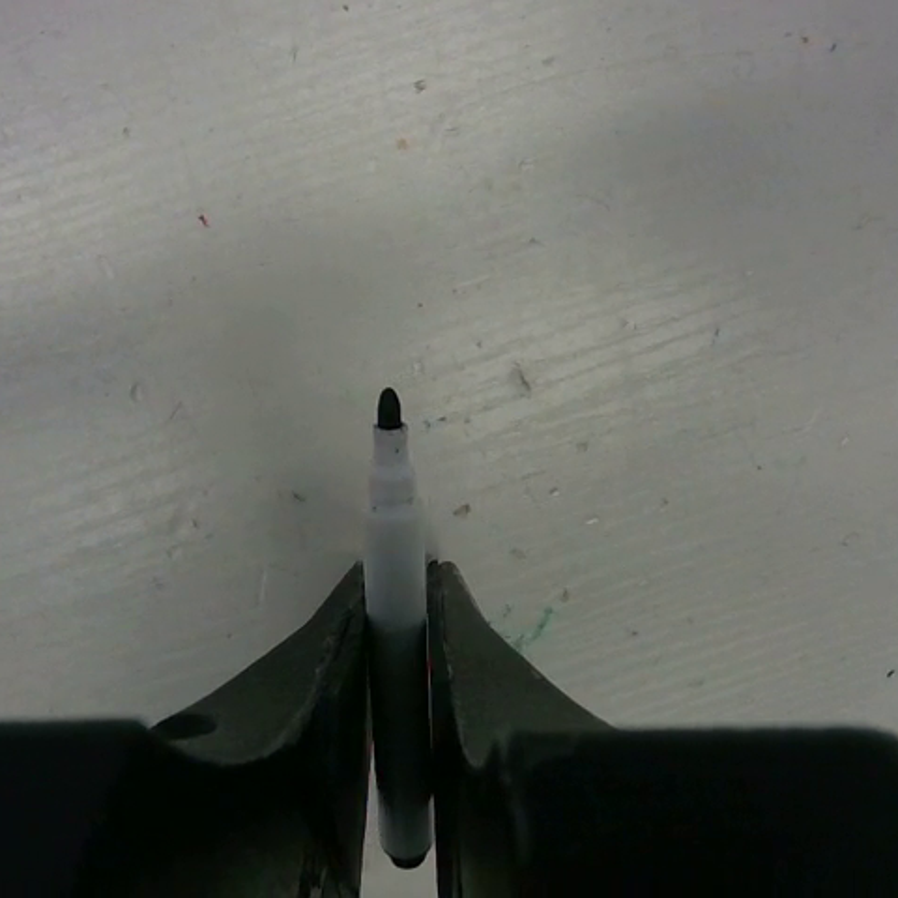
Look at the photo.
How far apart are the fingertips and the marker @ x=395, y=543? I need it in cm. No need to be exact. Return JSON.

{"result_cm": 4}

